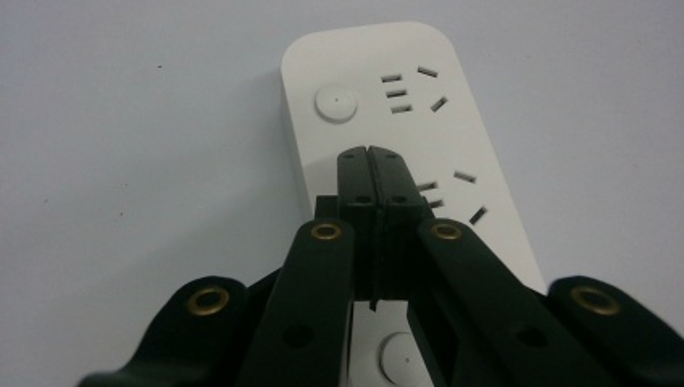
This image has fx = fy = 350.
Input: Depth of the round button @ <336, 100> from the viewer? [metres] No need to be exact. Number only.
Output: 0.12
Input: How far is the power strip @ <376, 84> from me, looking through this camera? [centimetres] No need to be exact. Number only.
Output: 13
